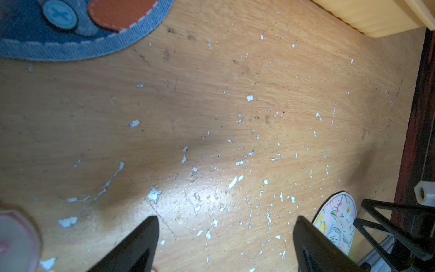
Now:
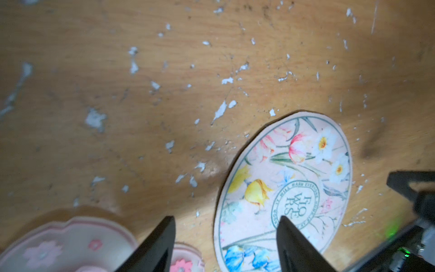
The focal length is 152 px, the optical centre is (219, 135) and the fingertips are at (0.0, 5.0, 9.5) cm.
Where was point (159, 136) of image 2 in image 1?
[191, 203]
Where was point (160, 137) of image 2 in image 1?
[192, 203]
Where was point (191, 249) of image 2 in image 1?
out of view
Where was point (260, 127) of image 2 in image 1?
[257, 192]
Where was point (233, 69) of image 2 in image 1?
[243, 155]
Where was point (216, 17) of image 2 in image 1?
[237, 124]
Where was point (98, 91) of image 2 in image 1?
[160, 175]
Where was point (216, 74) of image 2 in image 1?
[233, 159]
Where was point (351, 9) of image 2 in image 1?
[319, 113]
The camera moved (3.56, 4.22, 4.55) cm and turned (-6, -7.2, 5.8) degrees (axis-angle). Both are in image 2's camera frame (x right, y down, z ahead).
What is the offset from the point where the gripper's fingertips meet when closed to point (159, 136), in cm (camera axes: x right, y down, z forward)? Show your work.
In image 1: (191, 203)
Lens distortion: small
Corrected for the turn = (191, 203) rotated by (6, 7.2, -5.8) degrees = (217, 185)
Disparity in x = 217 - 159 = 58 px
Pixels from centre = 217 - 219 = -2 px
Depth = (focal length · move right - pixels from centre · move ahead) / disparity = (152 · 3.56 - (-2) · 4.55) / 58 = (541.12 - (-9.1)) / 58 = 550.22 / 58 = 9.5 cm
Right of the camera = (x - centre x) · depth / focal length = (159 - 219) · 9.5 / 152 = -3.8 cm
Down from the camera = (y - centre y) · depth / focal length = (136 - 135) · 9.5 / 152 = 0.1 cm
From the fingertips = (right, down, depth) - fingertips = (-3.8, 0.1, 9.5) - (0.0, 5.0, 9.5) = (-3.8, -4.9, 0.0) cm
Is that point where the fingertips would close? no
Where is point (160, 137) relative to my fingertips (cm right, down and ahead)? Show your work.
In image 1: (192, 203)
Lens distortion: small
Corrected for the turn = (192, 203) rotated by (6, 7.2, -5.8) degrees = (218, 185)
Disparity in x = 218 - 160 = 58 px
Pixels from centre = 218 - 219 = -1 px
Depth = (focal length · move right - pixels from centre · move ahead) / disparity = (152 · 3.56 - (-1) · 4.55) / 58 = (541.12 - (-4.55)) / 58 = 545.67 / 58 = 9.4 cm
Right of the camera = (x - centre x) · depth / focal length = (160 - 219) · 9.4 / 152 = -3.6 cm
Down from the camera = (y - centre y) · depth / focal length = (137 - 135) · 9.4 / 152 = 0.1 cm
From the fingertips = (right, down, depth) - fingertips = (-3.6, 0.1, 9.4) - (0.0, 5.0, 9.5) = (-3.6, -4.9, -0.1) cm
Is that point where the fingertips would close? no
